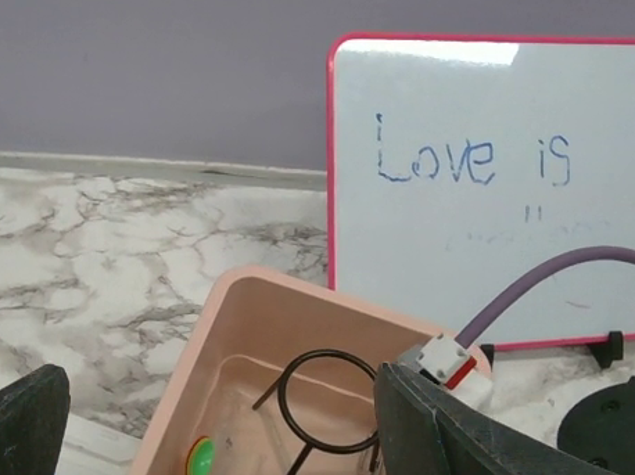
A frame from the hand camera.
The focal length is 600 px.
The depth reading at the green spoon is 43.6 centimeters.
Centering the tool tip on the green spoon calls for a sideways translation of 3.0 centimeters to the left.
